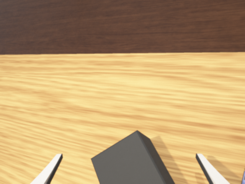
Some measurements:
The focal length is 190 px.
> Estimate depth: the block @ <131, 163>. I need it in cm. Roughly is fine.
15 cm.
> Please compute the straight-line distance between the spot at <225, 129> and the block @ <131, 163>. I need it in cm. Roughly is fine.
10 cm.
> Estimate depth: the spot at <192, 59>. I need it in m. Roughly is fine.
0.22 m.
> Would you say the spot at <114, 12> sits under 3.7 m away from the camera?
Yes.
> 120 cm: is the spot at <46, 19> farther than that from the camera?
Yes.
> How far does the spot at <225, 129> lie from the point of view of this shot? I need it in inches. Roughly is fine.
7 in.
